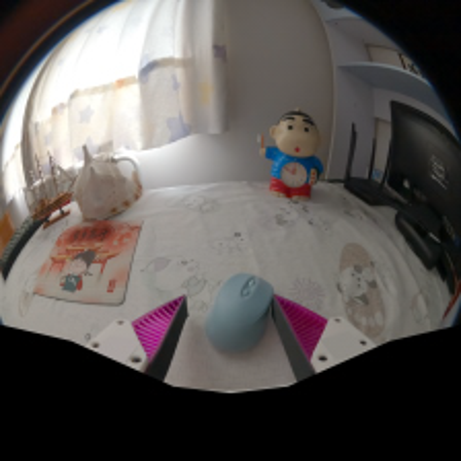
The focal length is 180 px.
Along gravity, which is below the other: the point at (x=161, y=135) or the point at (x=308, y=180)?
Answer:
point at (x=308, y=180)
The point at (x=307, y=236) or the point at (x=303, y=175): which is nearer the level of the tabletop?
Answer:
point at (x=307, y=236)
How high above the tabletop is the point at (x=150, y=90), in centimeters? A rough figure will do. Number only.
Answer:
30
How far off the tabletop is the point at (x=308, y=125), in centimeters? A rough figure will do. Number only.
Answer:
19
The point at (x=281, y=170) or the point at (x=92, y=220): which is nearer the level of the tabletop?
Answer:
point at (x=92, y=220)
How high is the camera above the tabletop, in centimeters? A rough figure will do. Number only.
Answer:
20
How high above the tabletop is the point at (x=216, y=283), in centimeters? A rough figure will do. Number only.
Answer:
0
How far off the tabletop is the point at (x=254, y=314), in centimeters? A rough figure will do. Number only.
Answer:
6
